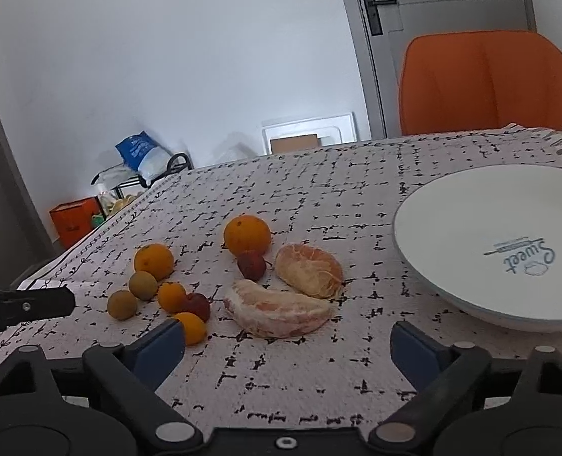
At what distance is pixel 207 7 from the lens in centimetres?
162.0

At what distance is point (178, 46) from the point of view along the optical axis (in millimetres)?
1757

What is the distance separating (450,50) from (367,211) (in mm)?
583

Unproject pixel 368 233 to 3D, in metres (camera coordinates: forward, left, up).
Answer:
(0.326, -0.077, -0.005)

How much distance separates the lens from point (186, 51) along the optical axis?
1764 millimetres

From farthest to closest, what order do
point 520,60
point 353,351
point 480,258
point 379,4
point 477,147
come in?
1. point 379,4
2. point 520,60
3. point 477,147
4. point 480,258
5. point 353,351

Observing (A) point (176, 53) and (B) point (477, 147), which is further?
(A) point (176, 53)

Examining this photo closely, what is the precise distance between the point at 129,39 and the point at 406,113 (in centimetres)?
176.5

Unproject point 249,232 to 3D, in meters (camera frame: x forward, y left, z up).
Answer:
(0.330, 0.027, -0.004)

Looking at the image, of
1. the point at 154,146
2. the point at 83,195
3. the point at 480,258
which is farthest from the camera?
the point at 83,195

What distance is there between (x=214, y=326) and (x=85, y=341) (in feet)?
0.41

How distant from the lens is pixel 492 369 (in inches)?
2.95

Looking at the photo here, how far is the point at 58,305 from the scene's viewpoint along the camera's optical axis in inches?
8.29

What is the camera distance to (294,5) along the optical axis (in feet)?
5.00

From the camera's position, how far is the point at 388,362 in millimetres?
198

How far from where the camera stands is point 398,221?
0.26 m

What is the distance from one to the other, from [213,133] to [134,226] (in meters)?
1.55

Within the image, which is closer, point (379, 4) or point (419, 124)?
point (419, 124)

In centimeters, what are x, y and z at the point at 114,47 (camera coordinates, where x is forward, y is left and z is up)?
(183.0, 95.9, 104.0)

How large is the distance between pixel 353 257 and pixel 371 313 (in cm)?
7.0

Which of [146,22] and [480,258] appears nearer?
[480,258]

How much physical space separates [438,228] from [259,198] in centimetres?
24.1

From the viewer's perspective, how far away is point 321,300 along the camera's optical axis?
0.822 feet
